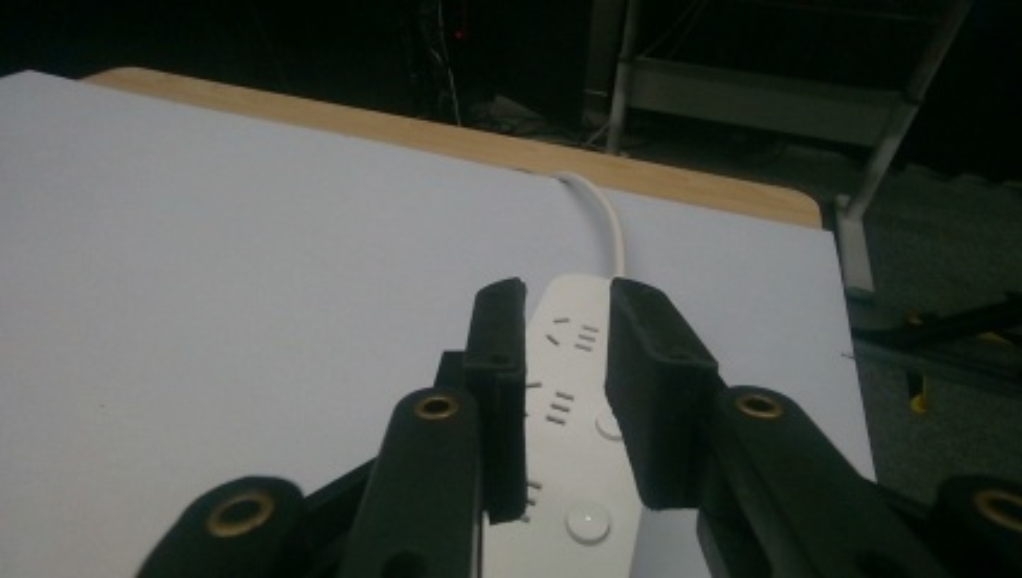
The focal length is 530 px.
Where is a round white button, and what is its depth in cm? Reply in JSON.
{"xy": [586, 521], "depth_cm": 17.1}
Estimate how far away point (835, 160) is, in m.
2.02
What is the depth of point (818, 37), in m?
1.79
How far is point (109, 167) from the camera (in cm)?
41.5
